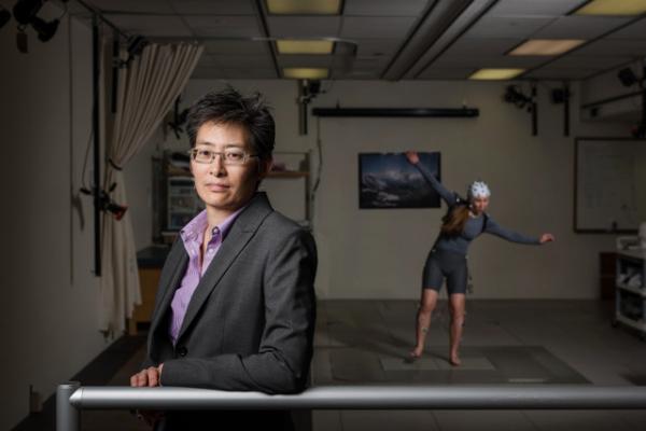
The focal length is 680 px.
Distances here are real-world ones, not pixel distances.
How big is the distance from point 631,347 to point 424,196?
330 centimetres

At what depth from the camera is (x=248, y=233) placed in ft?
4.43

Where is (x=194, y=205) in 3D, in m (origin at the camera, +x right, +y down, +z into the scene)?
(-1.59, -0.13, 8.40)

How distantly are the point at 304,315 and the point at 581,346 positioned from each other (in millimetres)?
5712

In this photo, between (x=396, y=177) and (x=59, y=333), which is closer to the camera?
(x=59, y=333)

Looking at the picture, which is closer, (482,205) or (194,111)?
(194,111)

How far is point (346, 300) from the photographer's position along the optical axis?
28.9ft

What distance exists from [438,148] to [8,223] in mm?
6032

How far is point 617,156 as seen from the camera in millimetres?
8812

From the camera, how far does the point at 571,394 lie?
1120mm

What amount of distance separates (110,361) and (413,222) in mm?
4522

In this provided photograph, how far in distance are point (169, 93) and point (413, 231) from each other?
438 centimetres

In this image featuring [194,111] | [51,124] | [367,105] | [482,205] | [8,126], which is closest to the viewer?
[194,111]

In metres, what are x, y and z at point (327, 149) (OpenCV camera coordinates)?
(0.06, -0.86, 8.80)

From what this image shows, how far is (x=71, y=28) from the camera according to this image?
504cm

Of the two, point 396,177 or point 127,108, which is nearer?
point 127,108

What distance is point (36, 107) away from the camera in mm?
4273

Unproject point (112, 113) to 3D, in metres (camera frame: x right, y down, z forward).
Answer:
(-1.78, -0.86, 5.75)

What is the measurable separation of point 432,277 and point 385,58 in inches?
106

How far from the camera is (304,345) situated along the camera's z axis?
1.22 m

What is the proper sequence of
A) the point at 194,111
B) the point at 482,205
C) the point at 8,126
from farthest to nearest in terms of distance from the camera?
the point at 482,205 → the point at 8,126 → the point at 194,111

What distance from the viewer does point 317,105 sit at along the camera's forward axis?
8.77 metres

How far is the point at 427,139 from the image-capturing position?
882 centimetres
